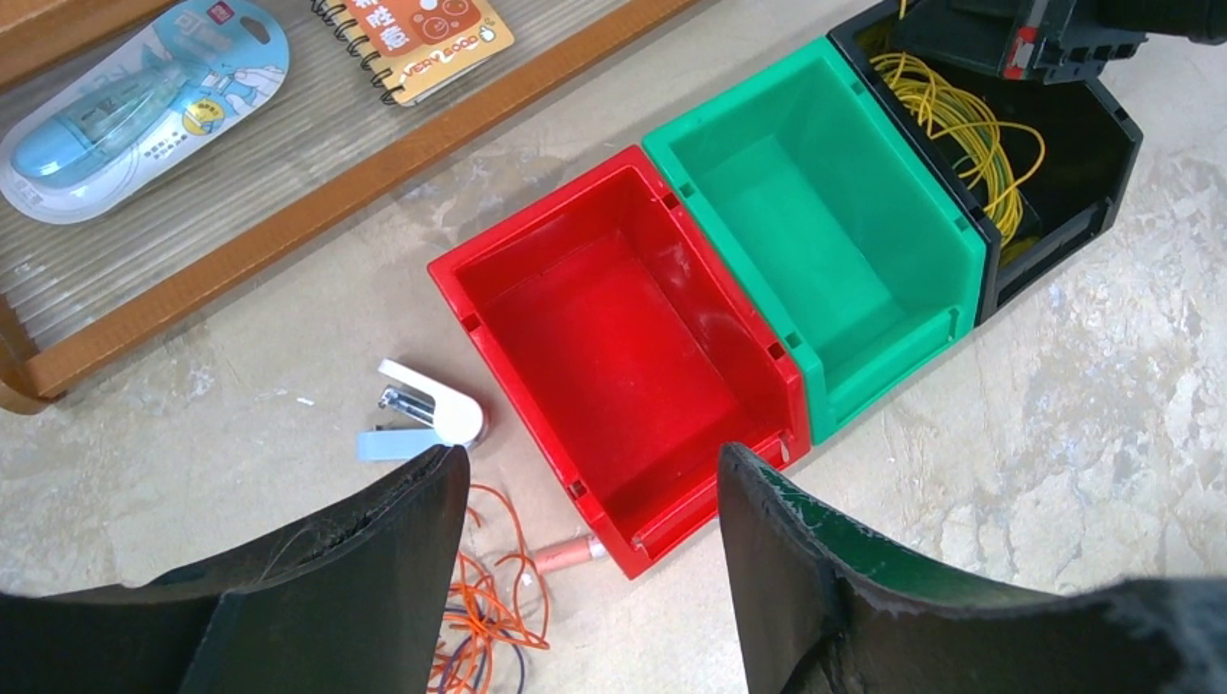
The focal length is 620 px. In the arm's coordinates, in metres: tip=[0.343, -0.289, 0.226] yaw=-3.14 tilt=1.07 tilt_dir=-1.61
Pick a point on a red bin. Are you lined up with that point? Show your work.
Red bin: at (608, 349)
Going straight down, the gripper lands at: (578, 478)
Error right in the image ≈ 0.017 m
Error up in the image ≈ 0.077 m
Image right, in the arm's axes = (cos(yaw), sin(yaw)) = (cos(-3.14), sin(-3.14)) = (-1.000, -0.002)
Image up, in the arm's axes = (-sin(yaw), cos(yaw)) = (0.002, -1.000)
Move = error right · image right + error up · image up = 0.017 · (-1.000, -0.002) + 0.077 · (0.002, -1.000) = (-0.017, -0.077) m
New position = tip + move = (0.343, -0.289) + (-0.017, -0.077) = (0.326, -0.366) m
Length of the move = √((-0.017)² + (-0.077)²) = 0.079 m
Lined up (within 0.02 m)? 0.079 ≥ 0.02, so no
